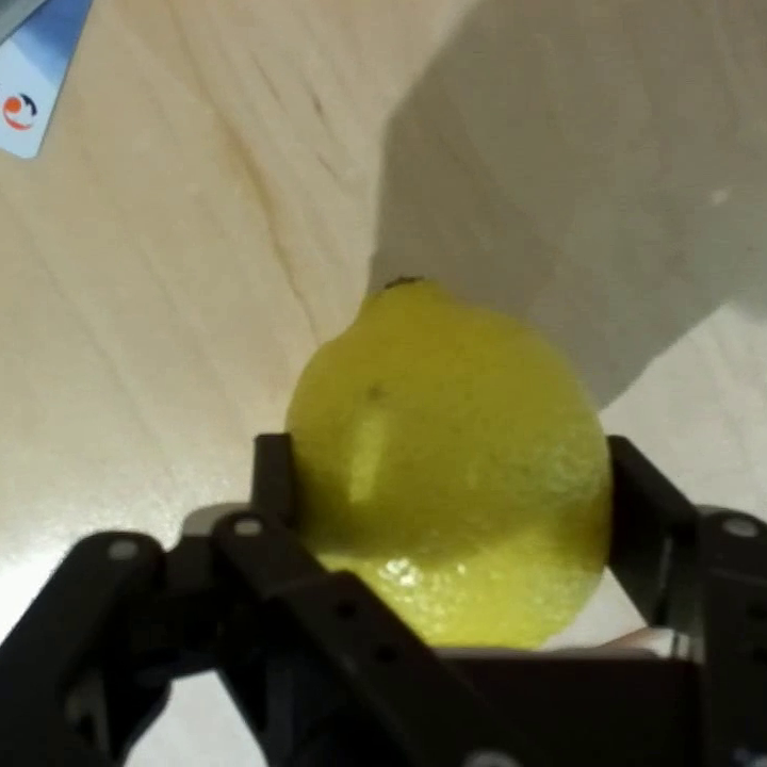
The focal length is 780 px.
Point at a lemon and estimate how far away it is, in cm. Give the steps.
Location: (452, 454)
Opposite edges: (311, 359), (599, 576)
Apparent size = sqrt((599 - 311)^2 + (576 - 359)^2) = 361 px
Actual size: about 6.6 cm
Depth = focal length * actual size / apparent size = 780 * 6.6 / 361 = 14.3 cm
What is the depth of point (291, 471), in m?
0.144
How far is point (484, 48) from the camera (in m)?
0.190
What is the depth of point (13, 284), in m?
0.205
